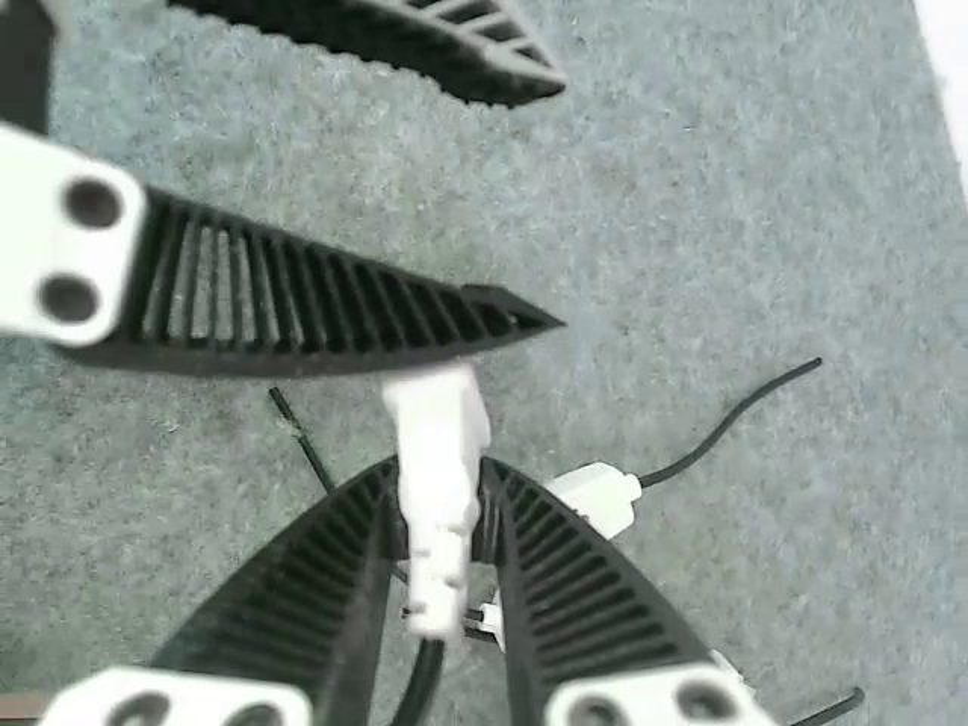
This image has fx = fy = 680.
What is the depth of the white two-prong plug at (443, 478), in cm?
10.5
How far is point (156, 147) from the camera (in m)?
0.248
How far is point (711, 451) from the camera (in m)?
0.343
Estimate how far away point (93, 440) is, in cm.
24.0
